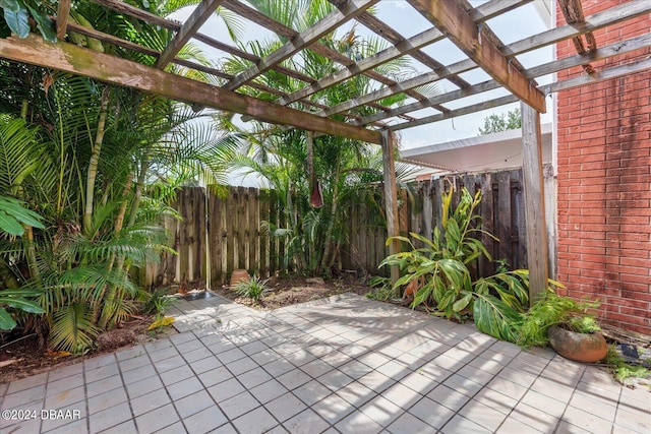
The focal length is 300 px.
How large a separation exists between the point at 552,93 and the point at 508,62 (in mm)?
921

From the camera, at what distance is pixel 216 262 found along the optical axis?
4504mm

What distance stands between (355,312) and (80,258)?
2.71 meters

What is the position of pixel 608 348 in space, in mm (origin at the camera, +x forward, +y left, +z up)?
(2381, -2286, -1059)

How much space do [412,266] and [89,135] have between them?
352 cm

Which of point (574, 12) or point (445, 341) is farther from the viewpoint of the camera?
point (445, 341)

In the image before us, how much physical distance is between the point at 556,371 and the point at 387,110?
290 centimetres

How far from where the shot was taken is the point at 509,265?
11.2 ft

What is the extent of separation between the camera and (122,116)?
2529 mm

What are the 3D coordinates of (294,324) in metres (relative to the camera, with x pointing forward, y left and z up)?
(3.05, 0.32, -1.12)

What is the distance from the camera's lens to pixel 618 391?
1.93 m

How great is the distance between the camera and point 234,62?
3.42 m

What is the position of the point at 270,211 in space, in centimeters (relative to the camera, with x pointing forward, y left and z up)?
(502, 94, 9)

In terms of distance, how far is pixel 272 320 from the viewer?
317cm

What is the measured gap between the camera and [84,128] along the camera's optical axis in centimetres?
253

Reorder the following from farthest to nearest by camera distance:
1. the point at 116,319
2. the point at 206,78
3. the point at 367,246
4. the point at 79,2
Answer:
1. the point at 367,246
2. the point at 206,78
3. the point at 116,319
4. the point at 79,2

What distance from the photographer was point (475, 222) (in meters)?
3.71

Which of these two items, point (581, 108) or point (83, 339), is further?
point (581, 108)

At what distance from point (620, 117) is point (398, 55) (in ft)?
7.42

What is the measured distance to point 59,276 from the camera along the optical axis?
2268 mm

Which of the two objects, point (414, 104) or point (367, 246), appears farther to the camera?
point (367, 246)

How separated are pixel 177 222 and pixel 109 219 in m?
1.50

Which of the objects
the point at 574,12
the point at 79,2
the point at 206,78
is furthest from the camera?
the point at 206,78
